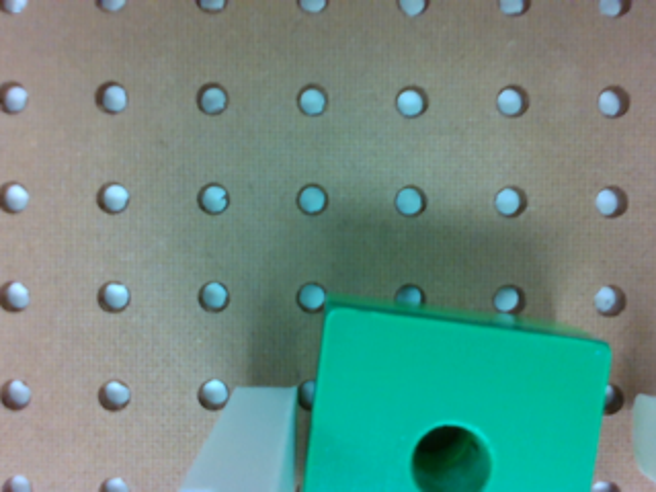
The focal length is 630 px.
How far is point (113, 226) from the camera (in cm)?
16.0
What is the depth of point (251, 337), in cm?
16.1
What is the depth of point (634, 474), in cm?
16.3
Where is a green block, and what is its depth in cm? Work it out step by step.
Pixel: (435, 400)
Edges: (315, 393), (599, 424)
Apparent size = sqrt((599 - 315)**2 + (424 - 393)**2) = 286 px
Physical size ~ 5.9 cm
Depth = focal length * physical size / apparent size = 630 * 5.9 / 286 = 13.0 cm
